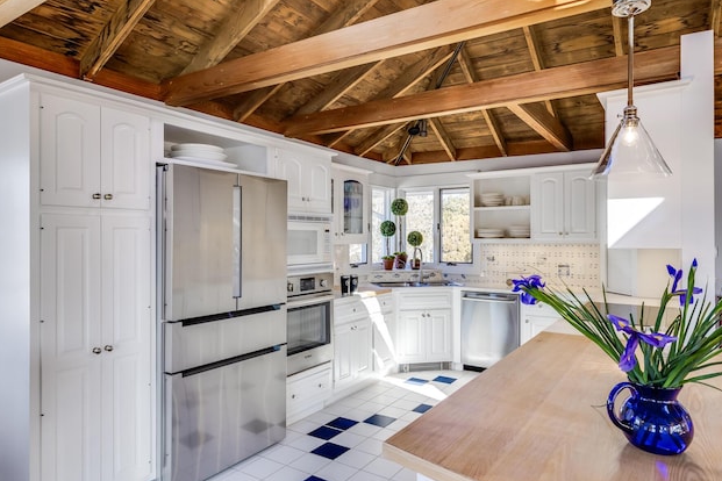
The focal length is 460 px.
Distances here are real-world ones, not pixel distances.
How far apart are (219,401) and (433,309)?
280 cm

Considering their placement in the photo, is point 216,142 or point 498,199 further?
point 498,199

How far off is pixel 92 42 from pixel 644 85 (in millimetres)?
3487

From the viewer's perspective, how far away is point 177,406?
274cm

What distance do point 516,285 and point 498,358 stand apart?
368 centimetres

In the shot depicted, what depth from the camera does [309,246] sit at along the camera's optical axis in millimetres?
4013

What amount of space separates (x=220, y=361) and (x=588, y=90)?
9.89 feet

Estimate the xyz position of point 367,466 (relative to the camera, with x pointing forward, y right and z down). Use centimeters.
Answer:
(306, 5, 149)

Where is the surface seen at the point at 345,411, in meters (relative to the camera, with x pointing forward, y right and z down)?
(4.00, -0.13, 1.48)

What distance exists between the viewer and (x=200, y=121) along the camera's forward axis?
3066mm

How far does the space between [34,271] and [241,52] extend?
6.78ft

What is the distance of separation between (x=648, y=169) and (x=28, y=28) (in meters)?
3.25

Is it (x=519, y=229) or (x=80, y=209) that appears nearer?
(x=80, y=209)

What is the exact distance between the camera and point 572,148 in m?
5.18

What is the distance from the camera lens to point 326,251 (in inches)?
165

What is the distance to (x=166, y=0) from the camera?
276 cm

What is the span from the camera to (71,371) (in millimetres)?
2381

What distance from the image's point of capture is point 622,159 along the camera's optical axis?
1.95m

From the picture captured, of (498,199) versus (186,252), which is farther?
(498,199)

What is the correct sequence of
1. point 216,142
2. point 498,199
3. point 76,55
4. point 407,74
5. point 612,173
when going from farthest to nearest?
point 498,199 → point 407,74 → point 216,142 → point 76,55 → point 612,173

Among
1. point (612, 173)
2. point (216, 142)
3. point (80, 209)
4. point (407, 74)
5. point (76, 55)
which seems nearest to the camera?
point (612, 173)

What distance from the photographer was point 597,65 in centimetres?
306

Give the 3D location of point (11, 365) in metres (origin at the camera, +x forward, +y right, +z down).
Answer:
(2.34, -1.77, 0.63)
